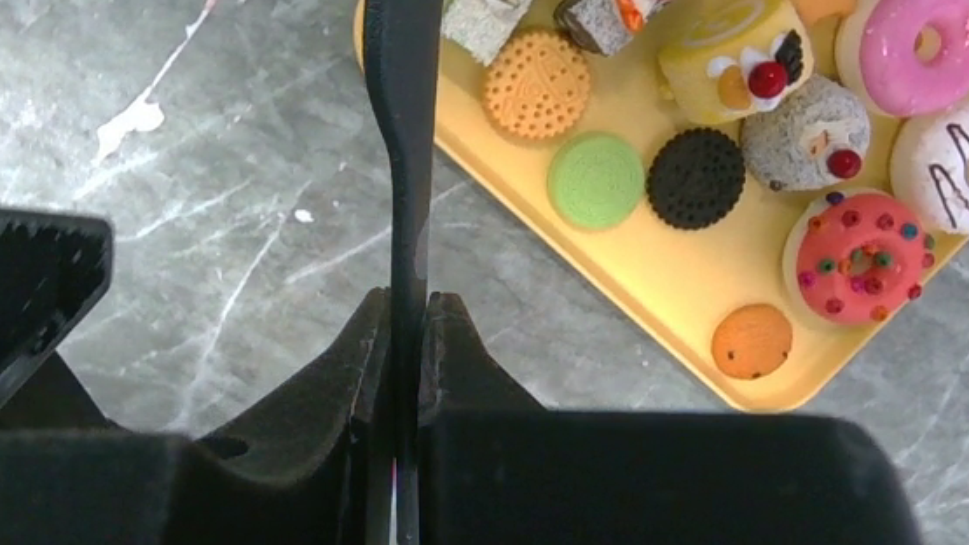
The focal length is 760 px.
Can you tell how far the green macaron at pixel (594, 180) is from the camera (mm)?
Approx. 350 mm.
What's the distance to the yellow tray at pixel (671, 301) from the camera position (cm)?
Approx. 38.1 cm.
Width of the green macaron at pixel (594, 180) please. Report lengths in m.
Approx. 0.046 m.
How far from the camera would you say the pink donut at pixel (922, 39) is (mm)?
Approx. 344 mm.
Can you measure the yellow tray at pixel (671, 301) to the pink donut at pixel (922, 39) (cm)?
Approx. 16.7 cm.
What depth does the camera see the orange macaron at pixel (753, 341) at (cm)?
Approx. 39.0 cm.
